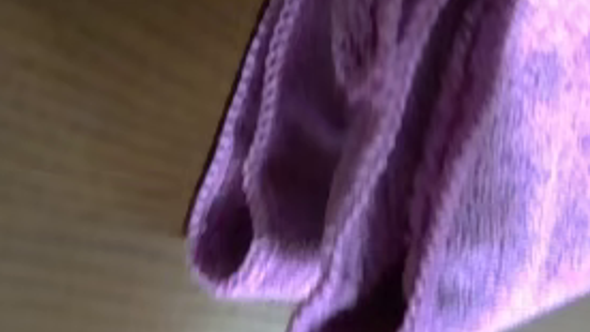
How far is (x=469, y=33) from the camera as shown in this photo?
103mm

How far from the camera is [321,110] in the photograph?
128mm

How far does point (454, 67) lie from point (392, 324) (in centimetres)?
4.0

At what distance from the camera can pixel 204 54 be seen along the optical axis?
122 millimetres

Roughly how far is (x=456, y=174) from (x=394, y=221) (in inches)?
0.47

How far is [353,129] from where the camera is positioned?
107 mm

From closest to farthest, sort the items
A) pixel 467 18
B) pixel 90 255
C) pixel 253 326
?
pixel 467 18 → pixel 90 255 → pixel 253 326

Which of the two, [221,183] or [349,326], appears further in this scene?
[221,183]

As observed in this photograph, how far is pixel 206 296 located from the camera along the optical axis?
15.1 cm

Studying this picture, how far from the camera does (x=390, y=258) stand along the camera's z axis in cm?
11.1

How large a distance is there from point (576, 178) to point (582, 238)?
1.6cm

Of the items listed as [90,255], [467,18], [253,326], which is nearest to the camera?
[467,18]

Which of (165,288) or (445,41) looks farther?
(165,288)

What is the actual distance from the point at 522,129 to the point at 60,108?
0.253 ft

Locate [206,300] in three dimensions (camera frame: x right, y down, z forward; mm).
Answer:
(-19, 29, 151)

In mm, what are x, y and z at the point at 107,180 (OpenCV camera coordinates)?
(-32, 3, 120)

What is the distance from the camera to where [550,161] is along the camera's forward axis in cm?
13.5

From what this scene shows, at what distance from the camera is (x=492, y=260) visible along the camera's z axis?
11.8 cm

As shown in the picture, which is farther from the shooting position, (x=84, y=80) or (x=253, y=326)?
(x=253, y=326)

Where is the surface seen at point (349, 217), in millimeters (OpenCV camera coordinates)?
(8, 8, 104)

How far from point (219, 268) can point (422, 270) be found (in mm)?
41

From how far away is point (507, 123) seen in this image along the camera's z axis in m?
0.12
